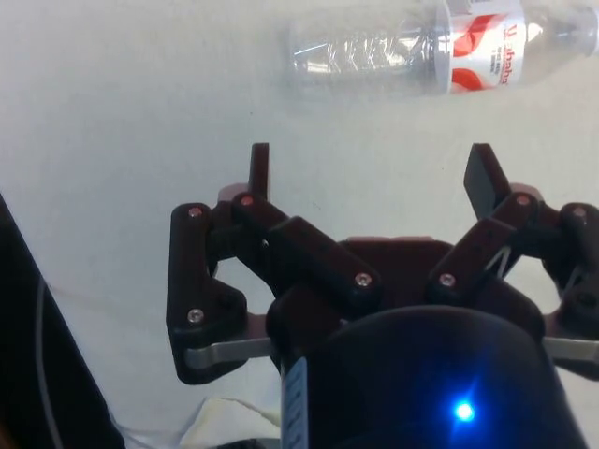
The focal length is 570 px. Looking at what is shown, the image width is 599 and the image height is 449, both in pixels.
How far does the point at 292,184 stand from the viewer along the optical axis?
20.64 inches

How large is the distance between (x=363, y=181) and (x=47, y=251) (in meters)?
0.328

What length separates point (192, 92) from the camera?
0.469m

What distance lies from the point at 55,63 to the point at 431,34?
0.295 m

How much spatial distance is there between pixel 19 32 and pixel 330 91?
0.806 ft

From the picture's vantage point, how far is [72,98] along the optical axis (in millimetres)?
476

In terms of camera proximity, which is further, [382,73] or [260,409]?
[260,409]

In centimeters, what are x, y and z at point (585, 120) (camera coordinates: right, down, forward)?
(23.6, -9.5, 47.8)

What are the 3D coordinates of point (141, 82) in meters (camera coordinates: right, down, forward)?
(-0.130, -0.124, 0.465)

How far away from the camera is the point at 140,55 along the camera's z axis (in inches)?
17.74

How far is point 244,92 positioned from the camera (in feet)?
1.536

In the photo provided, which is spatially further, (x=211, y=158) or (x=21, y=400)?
(x=21, y=400)

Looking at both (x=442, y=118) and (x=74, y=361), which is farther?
(x=74, y=361)

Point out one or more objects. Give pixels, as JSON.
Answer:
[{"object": "clear plastic bottle", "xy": [440, 42]}]

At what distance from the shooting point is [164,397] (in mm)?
738

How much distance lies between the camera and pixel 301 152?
19.80 inches

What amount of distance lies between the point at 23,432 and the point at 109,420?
19.6cm

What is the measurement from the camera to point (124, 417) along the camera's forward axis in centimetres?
77.0
